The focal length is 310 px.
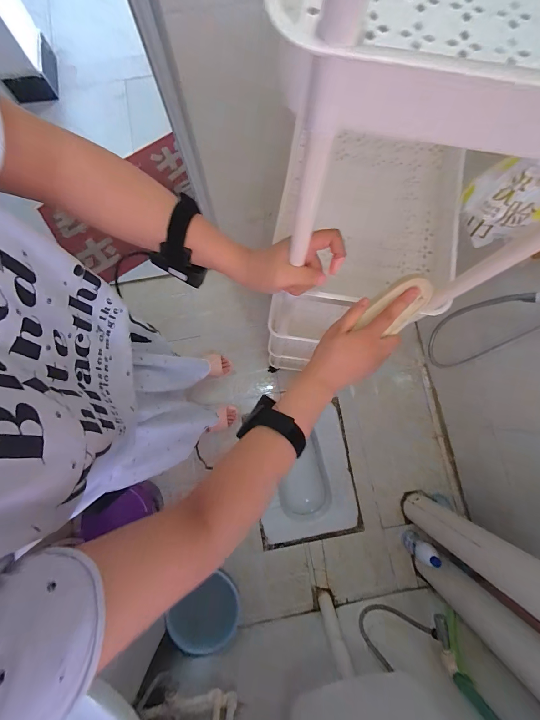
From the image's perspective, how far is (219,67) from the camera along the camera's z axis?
2.269 feet

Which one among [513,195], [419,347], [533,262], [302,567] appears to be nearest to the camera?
[513,195]

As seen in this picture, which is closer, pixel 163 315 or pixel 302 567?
pixel 302 567

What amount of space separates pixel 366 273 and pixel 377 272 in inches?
0.63

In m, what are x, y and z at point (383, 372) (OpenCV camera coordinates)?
(0.490, 0.054, 1.340)

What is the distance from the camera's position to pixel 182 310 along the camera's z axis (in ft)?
4.481

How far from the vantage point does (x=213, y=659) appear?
3.097ft

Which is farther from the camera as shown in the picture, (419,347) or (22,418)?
(419,347)

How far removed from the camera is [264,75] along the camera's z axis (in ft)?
2.226

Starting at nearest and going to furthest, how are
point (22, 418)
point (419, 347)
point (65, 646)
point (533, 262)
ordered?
point (65, 646) < point (22, 418) < point (533, 262) < point (419, 347)

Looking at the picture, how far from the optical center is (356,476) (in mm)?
1235

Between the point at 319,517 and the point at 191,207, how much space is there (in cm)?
119.9

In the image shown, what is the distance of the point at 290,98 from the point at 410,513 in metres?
1.298

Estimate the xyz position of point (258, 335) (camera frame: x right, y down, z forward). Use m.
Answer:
(-0.049, -0.106, 1.352)

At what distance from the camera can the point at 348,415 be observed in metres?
1.336

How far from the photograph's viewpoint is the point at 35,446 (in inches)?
8.40

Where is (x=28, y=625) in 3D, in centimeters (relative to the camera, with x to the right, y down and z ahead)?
(-13.0, 14.3, 16.7)

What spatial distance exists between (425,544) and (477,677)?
323mm

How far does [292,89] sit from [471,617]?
4.574 feet

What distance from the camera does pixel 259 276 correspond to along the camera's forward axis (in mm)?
356

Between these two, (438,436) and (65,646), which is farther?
(438,436)

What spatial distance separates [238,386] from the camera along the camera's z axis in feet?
4.346

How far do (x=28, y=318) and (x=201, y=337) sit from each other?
112.5 cm
